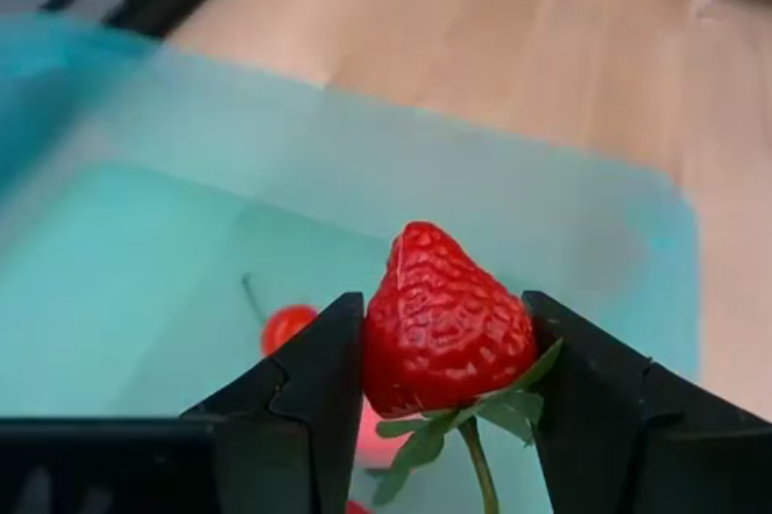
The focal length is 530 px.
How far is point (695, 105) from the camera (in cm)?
30.0
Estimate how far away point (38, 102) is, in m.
0.229
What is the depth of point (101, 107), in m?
0.253
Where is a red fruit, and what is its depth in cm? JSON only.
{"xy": [449, 340], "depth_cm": 7.9}
